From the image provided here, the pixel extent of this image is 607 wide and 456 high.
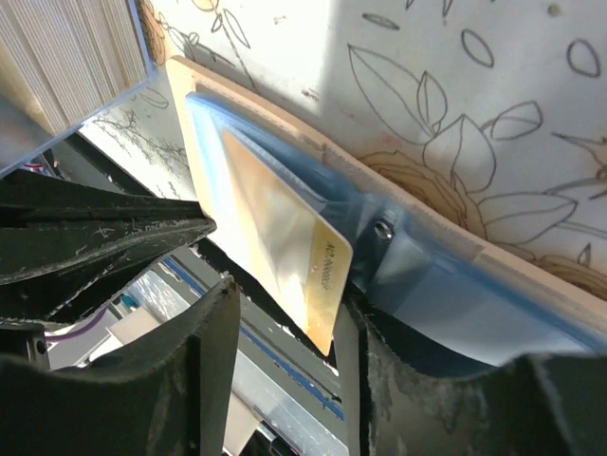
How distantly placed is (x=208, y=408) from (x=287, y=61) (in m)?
0.085

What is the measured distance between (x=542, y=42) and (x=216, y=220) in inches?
5.47

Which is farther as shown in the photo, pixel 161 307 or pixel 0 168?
pixel 161 307

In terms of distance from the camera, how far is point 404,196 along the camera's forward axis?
0.097 metres

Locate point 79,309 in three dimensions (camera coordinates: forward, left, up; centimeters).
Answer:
(17.6, 9.9, -3.6)

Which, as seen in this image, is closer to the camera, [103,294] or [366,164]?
[366,164]

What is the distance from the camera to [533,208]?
0.270 ft

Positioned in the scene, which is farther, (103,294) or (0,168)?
(103,294)

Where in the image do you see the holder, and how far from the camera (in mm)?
(488, 257), 90 mm

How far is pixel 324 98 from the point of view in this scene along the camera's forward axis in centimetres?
10.0

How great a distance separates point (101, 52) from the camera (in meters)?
0.122

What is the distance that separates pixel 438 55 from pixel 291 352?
218 millimetres

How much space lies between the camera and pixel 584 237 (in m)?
0.079

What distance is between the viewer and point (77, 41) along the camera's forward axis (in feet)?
0.376

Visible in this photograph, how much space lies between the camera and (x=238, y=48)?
0.357 ft

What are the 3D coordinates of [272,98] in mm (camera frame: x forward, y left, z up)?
(113, 9, 36)

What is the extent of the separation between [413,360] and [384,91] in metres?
0.054

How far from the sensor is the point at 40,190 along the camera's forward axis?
0.458 ft
